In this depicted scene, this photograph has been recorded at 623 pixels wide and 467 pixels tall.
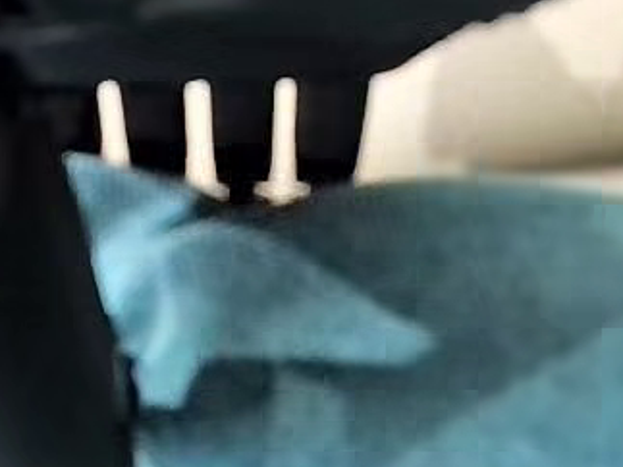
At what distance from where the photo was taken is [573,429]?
3.62 inches

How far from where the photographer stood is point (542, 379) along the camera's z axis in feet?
0.31

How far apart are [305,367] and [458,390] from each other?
23 millimetres

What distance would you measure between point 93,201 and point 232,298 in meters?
0.03

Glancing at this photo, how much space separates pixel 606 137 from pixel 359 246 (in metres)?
0.26

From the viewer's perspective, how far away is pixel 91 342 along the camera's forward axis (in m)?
0.08

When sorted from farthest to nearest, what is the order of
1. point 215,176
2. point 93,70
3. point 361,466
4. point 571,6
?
1. point 571,6
2. point 215,176
3. point 361,466
4. point 93,70

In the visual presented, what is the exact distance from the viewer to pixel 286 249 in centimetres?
10.1

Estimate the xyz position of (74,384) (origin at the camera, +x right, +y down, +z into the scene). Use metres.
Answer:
(-0.032, 0.020, 0.076)

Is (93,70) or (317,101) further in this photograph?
(317,101)

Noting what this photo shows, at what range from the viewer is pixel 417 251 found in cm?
10.2

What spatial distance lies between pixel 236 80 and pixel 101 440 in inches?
2.15

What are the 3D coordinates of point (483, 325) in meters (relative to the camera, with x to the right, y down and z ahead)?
(0.027, 0.014, 0.098)

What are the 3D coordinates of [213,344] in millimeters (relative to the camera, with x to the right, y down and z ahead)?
(-16, 18, 93)

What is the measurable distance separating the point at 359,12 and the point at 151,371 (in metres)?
0.06

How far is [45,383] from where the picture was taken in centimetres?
7.2

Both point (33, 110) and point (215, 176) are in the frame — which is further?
point (215, 176)

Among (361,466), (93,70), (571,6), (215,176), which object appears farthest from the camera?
(571,6)

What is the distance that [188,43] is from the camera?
61mm

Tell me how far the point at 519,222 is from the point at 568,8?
22.7 centimetres

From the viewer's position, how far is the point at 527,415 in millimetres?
93

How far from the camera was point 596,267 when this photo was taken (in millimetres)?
99

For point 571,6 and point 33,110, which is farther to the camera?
point 571,6
